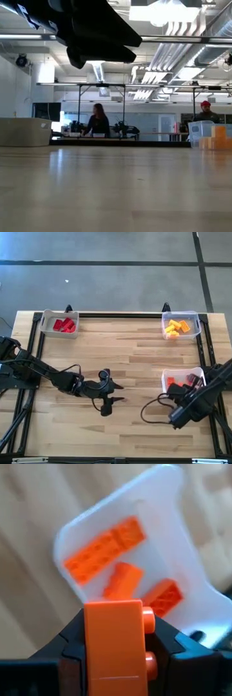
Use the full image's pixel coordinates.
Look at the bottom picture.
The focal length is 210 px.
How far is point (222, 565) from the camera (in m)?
0.33
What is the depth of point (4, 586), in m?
0.23
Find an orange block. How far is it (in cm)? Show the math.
Position in the image: (113, 624)
Endpoints: (86, 648), (145, 648)
Size in pixels = 145 − 86 = 59 px
Actual size ≈ 2.0 cm
Distance from the camera = focal length × actual size ÷ size in pixels = 210 × 2.0 ÷ 59 = 7.1 cm
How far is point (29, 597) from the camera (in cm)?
23.7
